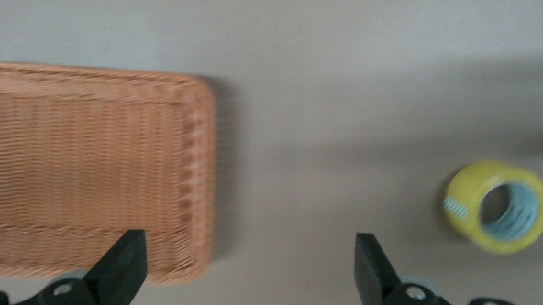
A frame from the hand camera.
- Should the end effector go left or right so it's aligned with the yellowish tape roll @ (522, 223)?
(A) left
(B) right
- (B) right
- State the lateral offset of the brown wicker basket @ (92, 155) with respect to the gripper tips.
(A) left 220 millimeters
(B) right 220 millimeters
- (A) left 220 millimeters
- How far ahead, along the approach direction, is the yellowish tape roll from the gripper fingers?
(A) 276 millimeters
(B) 140 millimeters
- (A) 276 millimeters
- How far ahead, along the approach direction, is the brown wicker basket from the gripper fingers?
(A) 283 millimeters
(B) 523 millimeters
(C) 968 millimeters
- (A) 283 millimeters
